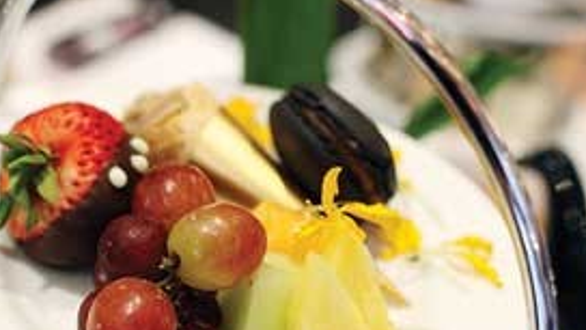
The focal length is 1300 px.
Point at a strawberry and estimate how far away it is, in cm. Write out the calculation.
Location: (63, 182)
Edge pixels: (35, 259), (91, 104)
Span in pixels = sqrt((91 - 35)^2 + (259 - 104)^2) = 165 px
Physical span ≈ 4.7 cm
Distance = focal length * physical span / span in pixels = 1300 * 4.7 / 165 = 37.0 cm
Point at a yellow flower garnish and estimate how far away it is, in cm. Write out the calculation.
Location: (335, 218)
Edge pixels: (257, 214), (419, 229)
Span in pixels = sqrt((419 - 257)^2 + (229 - 214)^2) = 163 px
Physical span ≈ 4.6 cm
Distance = focal length * physical span / span in pixels = 1300 * 4.6 / 163 = 36.7 cm
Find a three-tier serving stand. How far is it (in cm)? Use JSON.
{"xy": [494, 173], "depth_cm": 32.4}
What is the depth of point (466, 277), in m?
0.379
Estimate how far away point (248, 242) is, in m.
0.342
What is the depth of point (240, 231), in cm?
34.0
